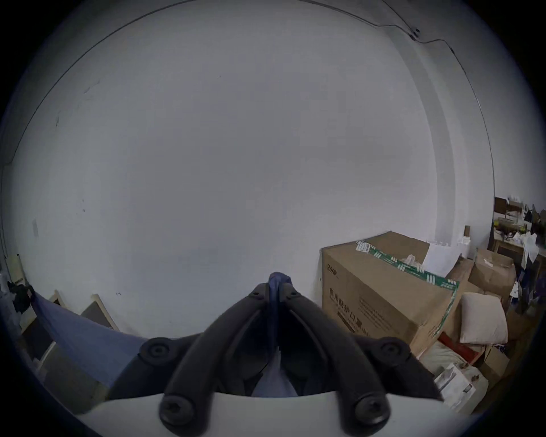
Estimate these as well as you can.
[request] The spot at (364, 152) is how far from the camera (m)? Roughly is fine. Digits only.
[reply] 0.74
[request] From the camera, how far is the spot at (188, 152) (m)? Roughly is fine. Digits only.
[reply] 0.59
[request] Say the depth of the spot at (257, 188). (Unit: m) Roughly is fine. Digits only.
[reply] 0.68
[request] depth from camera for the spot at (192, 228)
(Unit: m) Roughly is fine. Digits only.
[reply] 0.66
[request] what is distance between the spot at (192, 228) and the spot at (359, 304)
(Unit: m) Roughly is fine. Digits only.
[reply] 0.76
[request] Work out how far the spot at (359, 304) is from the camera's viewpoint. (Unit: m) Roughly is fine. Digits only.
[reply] 0.51
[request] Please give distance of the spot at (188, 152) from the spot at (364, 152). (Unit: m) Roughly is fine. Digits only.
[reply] 0.87
